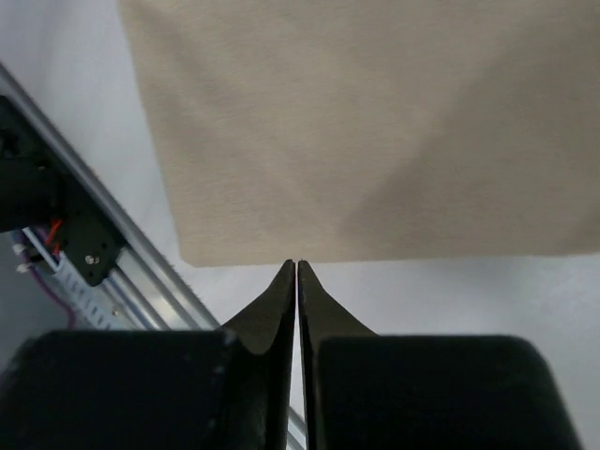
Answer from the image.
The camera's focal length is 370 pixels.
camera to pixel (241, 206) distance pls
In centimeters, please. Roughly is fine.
Roughly 24 centimeters.
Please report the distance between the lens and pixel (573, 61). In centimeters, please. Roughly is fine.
Roughly 15 centimeters.
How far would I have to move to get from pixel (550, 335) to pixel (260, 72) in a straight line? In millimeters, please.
Roughly 205 millimeters.
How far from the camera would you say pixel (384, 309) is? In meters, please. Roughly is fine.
Roughly 0.21 meters.
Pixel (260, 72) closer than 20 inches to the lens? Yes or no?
Yes.
